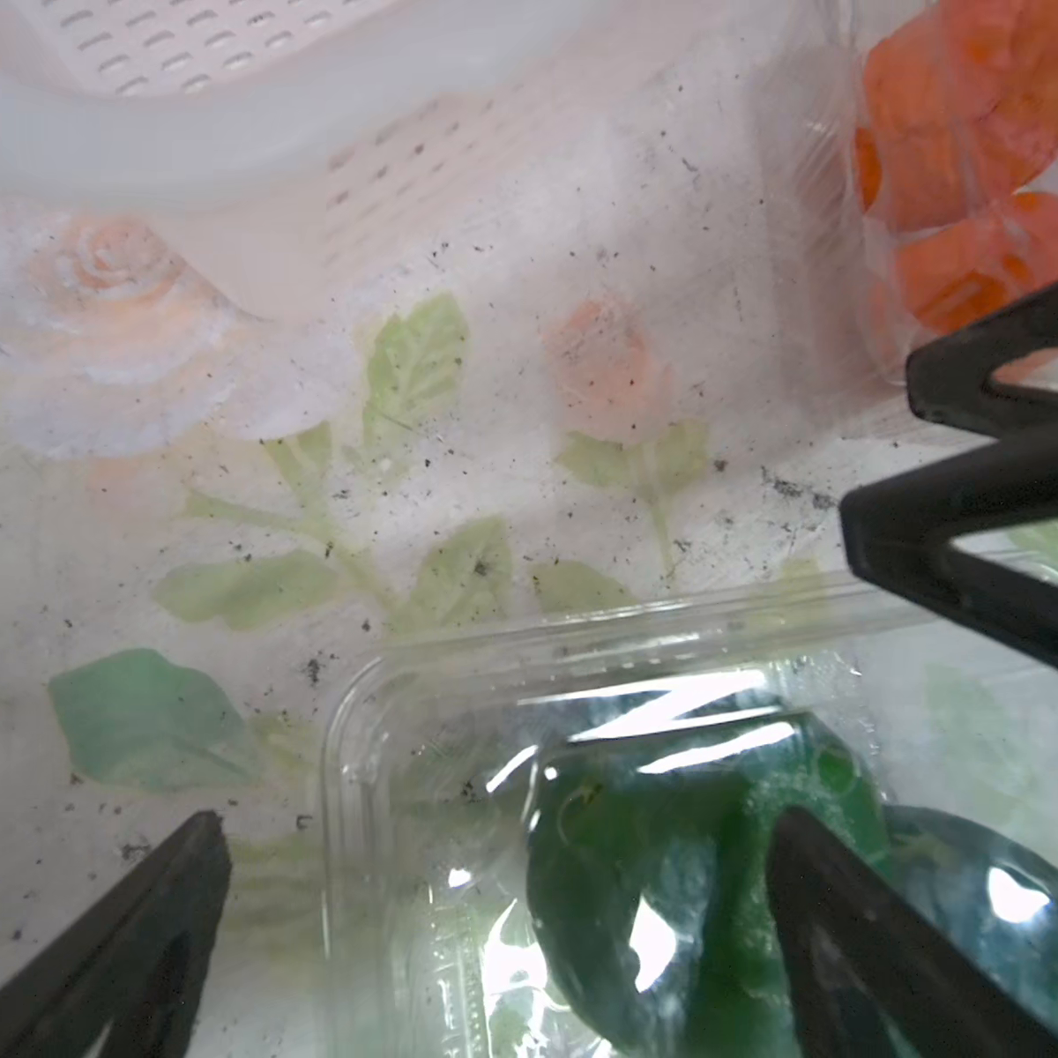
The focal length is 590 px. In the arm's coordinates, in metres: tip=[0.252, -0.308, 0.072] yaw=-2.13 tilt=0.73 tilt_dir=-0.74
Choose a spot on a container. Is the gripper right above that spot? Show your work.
Container: at (467, 718)
Spot straight below the gripper: (468, 781)
Error right in the picture ≈ 0.000 m
Error up in the picture ≈ 0.014 m
Picture right, in the arm's axes = (cos(yaw), sin(yaw)) = (cos(-2.13), sin(-2.13)) = (-0.531, -0.848)
Picture up, in the arm's axes = (-sin(yaw), cos(yaw)) = (0.848, -0.531)
Move = error right · picture right + error up · picture up = 0.000 · (-0.531, -0.848) + 0.014 · (0.848, -0.531) = (0.012, -0.007) m
Target = tip + move = (0.252, -0.308) + (0.012, -0.007) = (0.264, -0.315) m
Distance to move = √(0.012² + (-0.007)²) = 0.014 m
Lined up (within 0.02 m)? 0.014 < 0.02, so yes
